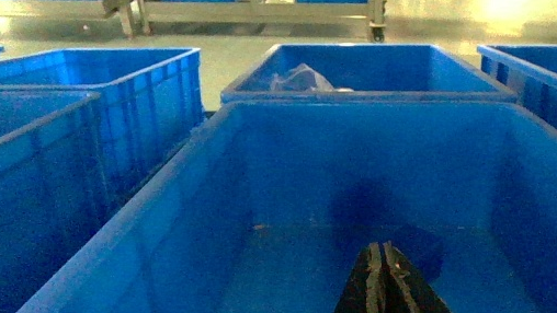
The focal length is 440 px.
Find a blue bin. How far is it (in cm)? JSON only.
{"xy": [412, 72], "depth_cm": 93.6}
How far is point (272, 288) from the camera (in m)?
0.443
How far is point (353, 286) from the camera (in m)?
0.084
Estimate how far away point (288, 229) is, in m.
0.535
